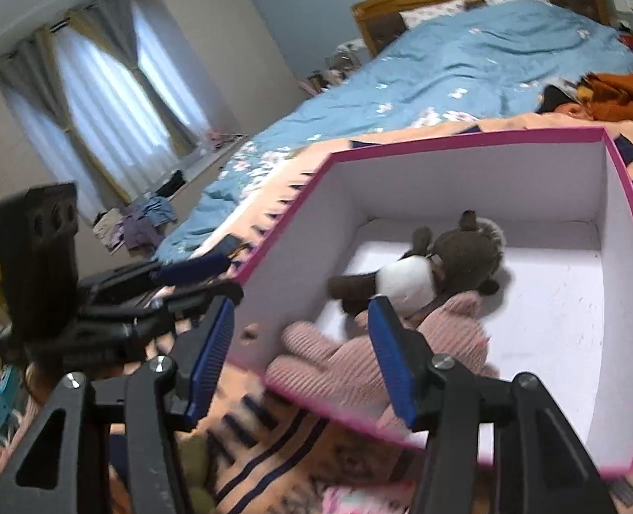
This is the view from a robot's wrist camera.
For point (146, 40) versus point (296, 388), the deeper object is point (146, 40).
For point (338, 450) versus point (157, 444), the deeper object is point (338, 450).
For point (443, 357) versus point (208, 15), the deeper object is point (208, 15).
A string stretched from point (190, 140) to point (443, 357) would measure 275.6 centimetres.
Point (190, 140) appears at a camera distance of 237.3 centimetres.
